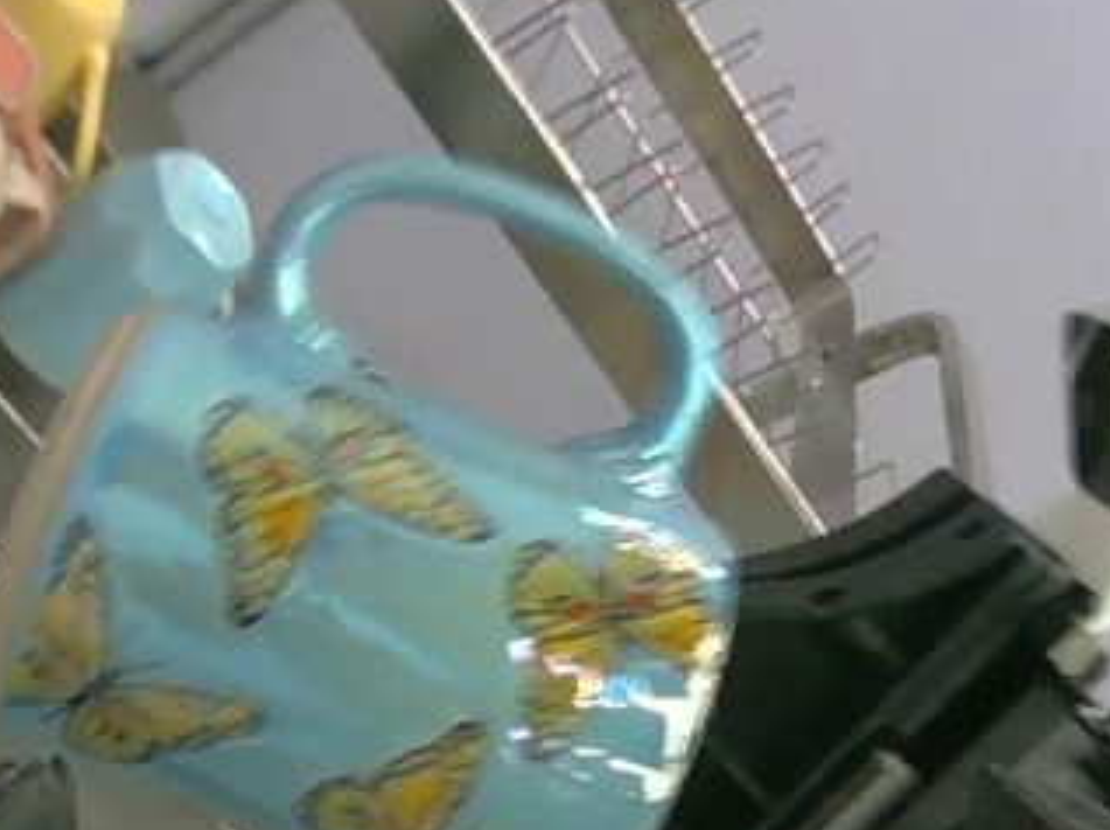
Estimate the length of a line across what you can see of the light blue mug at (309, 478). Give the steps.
Real size ≈ 11.6 cm
Edge pixels: (76, 392), (726, 632)
Apparent size = √((726 − 76)² + (632 − 392)²) = 693 px
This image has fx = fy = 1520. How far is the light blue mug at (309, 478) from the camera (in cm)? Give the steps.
Distance = focal length × real size / apparent size = 1520 × 11.6 / 693 = 25.4 cm
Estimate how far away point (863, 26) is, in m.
0.835
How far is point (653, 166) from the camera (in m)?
0.879
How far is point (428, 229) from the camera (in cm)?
96.2
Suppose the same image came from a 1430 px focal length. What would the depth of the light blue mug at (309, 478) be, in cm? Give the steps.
Distance = focal length × real size / apparent size = 1430 × 11.6 / 693 = 23.9 cm
